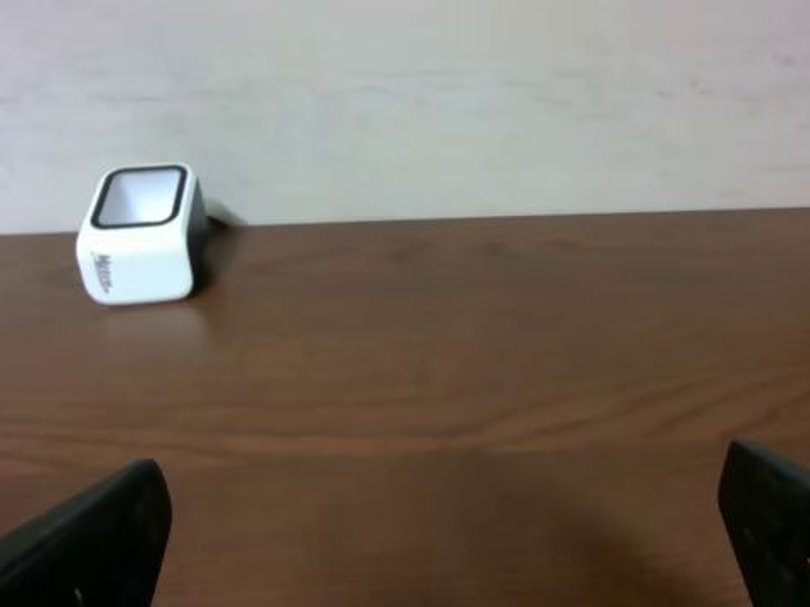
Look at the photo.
I need the approach-axis distance from the fingertips to the scanner. In mm, please. -> 354 mm.
Is the scanner rightward of where the gripper currently is? -> No.
